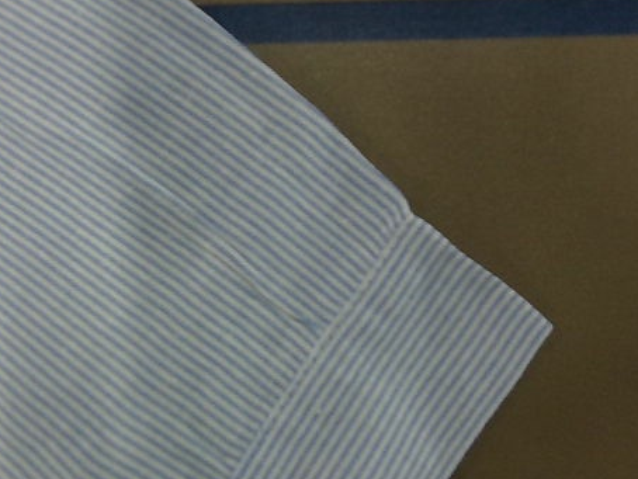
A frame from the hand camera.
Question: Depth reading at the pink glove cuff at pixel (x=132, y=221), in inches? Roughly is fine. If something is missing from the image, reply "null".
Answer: null

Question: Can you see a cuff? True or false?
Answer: True

